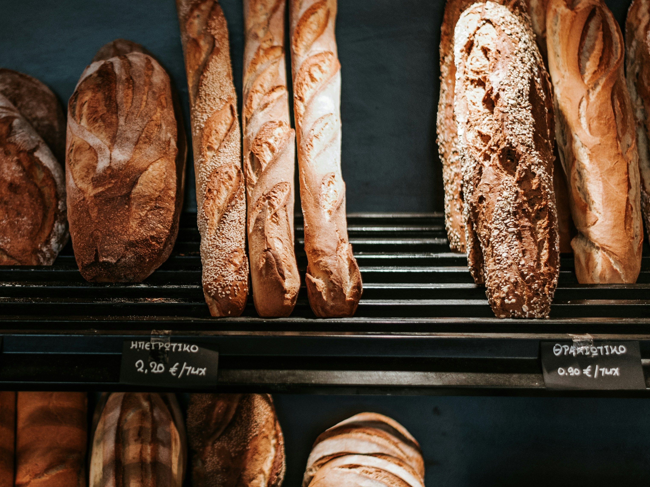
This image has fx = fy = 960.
- farthest of the golden brown bread crust near [267, 151] and the chalkboard price tag near [592, 365]: the golden brown bread crust
- distance from camera to the flour-dusted bread loaf near [322, 147]: 1.24 metres
- the golden brown bread crust near [267, 151] to point [306, 184] straight line: 0.07 metres
- camera-to-point [603, 60] distance: 1.27 metres
- deeper of point [49, 55] and point [306, 184]: point [49, 55]
- camera-to-point [235, 158] distance: 1.24 metres
- the chalkboard price tag near [592, 365] / the flour-dusted bread loaf near [322, 147] distance: 0.43 metres
